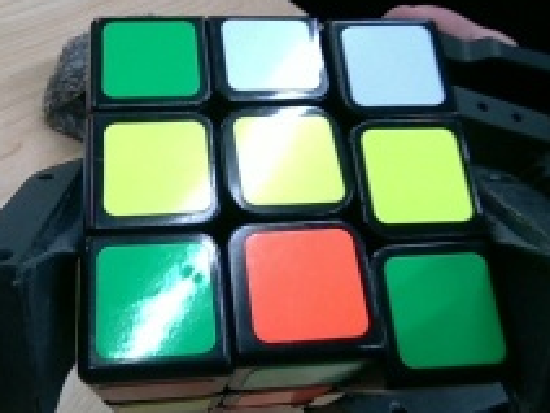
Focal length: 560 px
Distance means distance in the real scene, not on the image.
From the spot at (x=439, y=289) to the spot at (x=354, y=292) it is 13 millimeters.
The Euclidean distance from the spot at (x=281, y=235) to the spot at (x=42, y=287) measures 34 millimeters.
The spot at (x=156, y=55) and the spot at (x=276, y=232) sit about 35 millimeters from each other.
